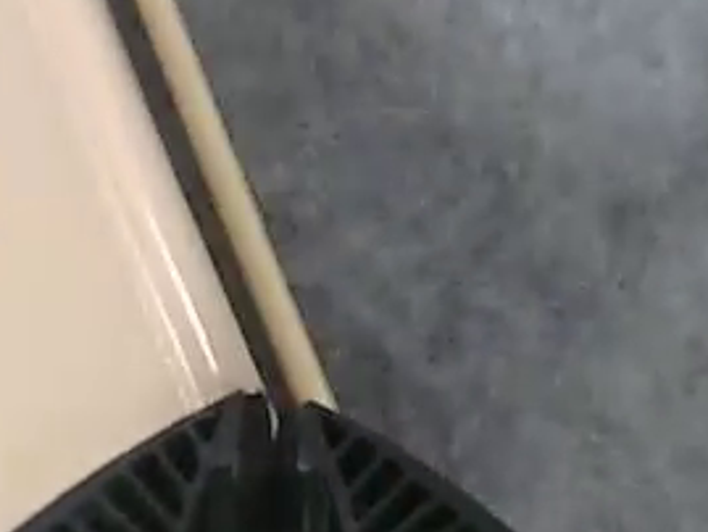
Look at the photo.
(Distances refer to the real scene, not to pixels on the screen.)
The distance of pixel (580, 14) from pixel (535, 262) is about 4.2 cm.
Measured from the camera, the closer of pixel (309, 30) and pixel (135, 504) is pixel (135, 504).
The range from the camera to pixel (77, 143) is 12.2 cm.
